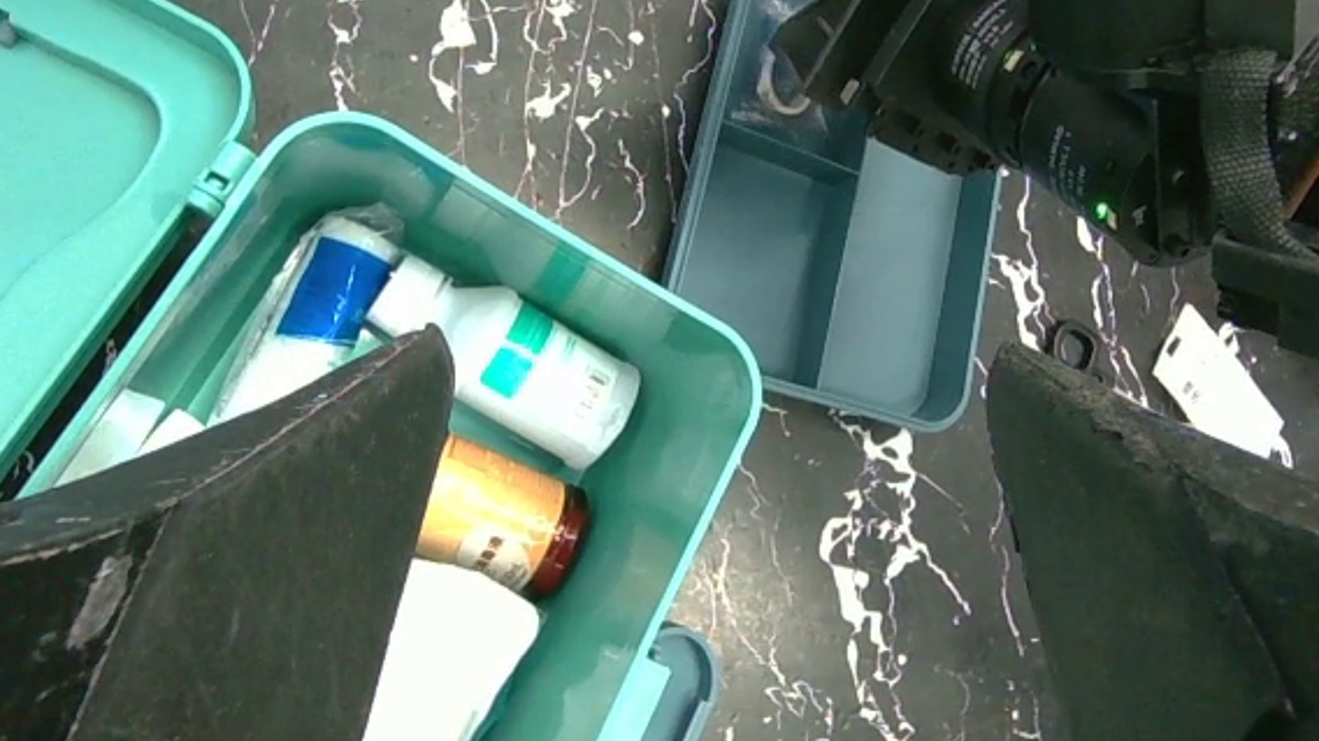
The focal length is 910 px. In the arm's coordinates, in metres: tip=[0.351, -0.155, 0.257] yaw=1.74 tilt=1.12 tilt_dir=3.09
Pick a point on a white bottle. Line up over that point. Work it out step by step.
White bottle: pixel (537, 377)
Where the gripper would land: (487, 394)
Gap right in the image ≈ 0.016 m
Gap up in the image ≈ 0.006 m
Image right, in the arm's axes = (cos(yaw), sin(yaw)) = (cos(1.74), sin(1.74)) = (-0.168, 0.986)
Image up, in the arm's axes = (-sin(yaw), cos(yaw)) = (-0.986, -0.168)
Move = gap right × image right + gap up × image up = 0.016 × (-0.168, 0.986) + 0.006 × (-0.986, -0.168) = (-0.009, 0.015) m
New position = tip + move = (0.351, -0.155) + (-0.009, 0.015) = (0.342, -0.140) m
Length of the move = √((-0.009)² + 0.015²) = 0.017 m
Lined up before the move (within 0.02 m)? 0.017 < 0.02, so yes
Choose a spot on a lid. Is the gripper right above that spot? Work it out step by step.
Lid: pixel (124, 96)
Where the gripper would land: (487, 394)
Gap right in the image ≈ -0.114 m
Gap up in the image ≈ 0.077 m
Image right, in the arm's axes = (cos(yaw), sin(yaw)) = (cos(1.74), sin(1.74)) = (-0.168, 0.986)
Image up, in the arm's axes = (-sin(yaw), cos(yaw)) = (-0.986, -0.168)
Move = gap right × image right + gap up × image up = -0.114 × (-0.168, 0.986) + 0.077 × (-0.986, -0.168) = (-0.057, -0.125) m
New position = tip + move = (0.351, -0.155) + (-0.057, -0.125) = (0.294, -0.280) m
Length of the move = √((-0.057)² + (-0.125)²) = 0.137 m
Lined up (within 0.02 m)? 0.137 ≥ 0.02, so no
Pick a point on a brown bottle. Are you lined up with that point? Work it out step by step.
Brown bottle: pixel (505, 521)
Where the gripper would land: (487, 394)
Gap right in the image ≈ 0.008 m
Gap up in the image ≈ -0.044 m
Image right, in the arm's axes = (cos(yaw), sin(yaw)) = (cos(1.74), sin(1.74)) = (-0.168, 0.986)
Image up, in the arm's axes = (-sin(yaw), cos(yaw)) = (-0.986, -0.168)
Move = gap right × image right + gap up × image up = 0.008 × (-0.168, 0.986) + (-0.044) × (-0.986, -0.168) = (0.042, 0.015) m
New position = tip + move = (0.351, -0.155) + (0.042, 0.015) = (0.393, -0.140) m
Length of the move = √(0.042² + 0.015²) = 0.045 m
Lined up (within 0.02 m)? 0.045 ≥ 0.02, so no
